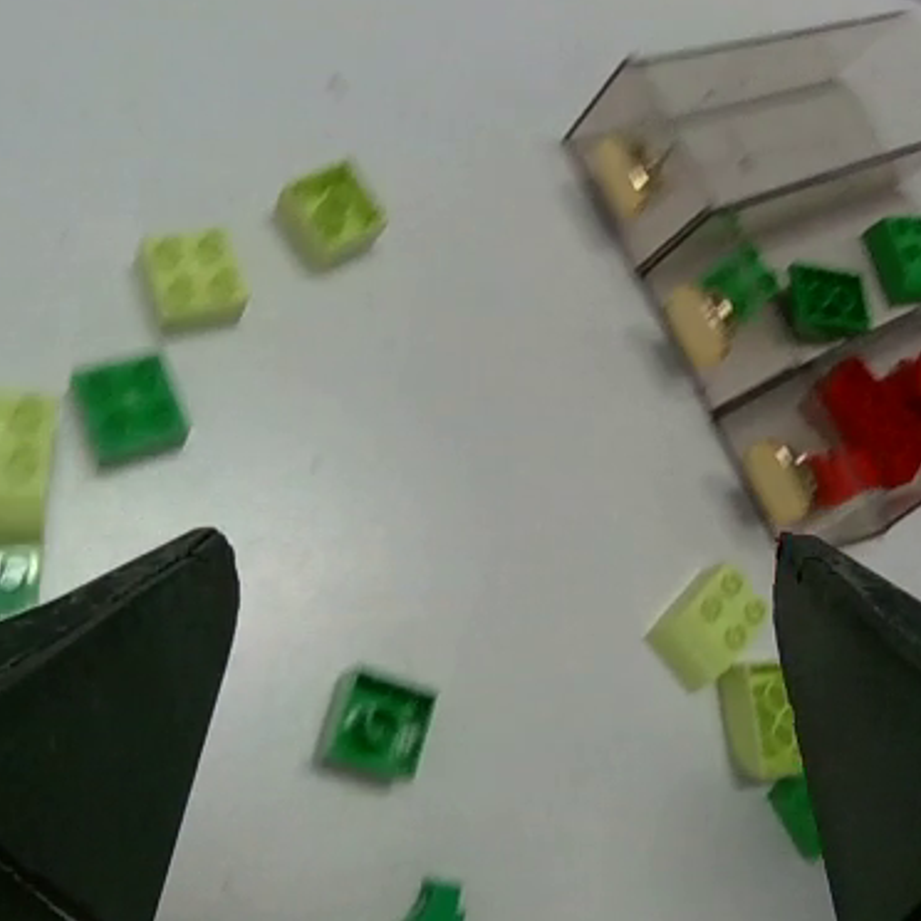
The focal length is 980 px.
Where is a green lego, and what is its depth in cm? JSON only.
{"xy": [127, 404], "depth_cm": 33.5}
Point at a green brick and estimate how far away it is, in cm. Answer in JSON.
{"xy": [332, 219], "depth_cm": 39.3}
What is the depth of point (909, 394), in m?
0.50
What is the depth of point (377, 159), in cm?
43.3
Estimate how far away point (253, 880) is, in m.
0.33
